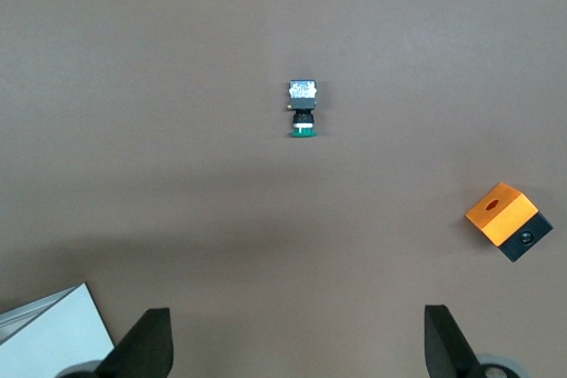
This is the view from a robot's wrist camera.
Q1. Width across the orange block, please. (Unit: m) Number only.
A1. 0.070

Q2. If I'm looking through this camera, how far away is the orange block, in m? Number only.
A2. 0.562

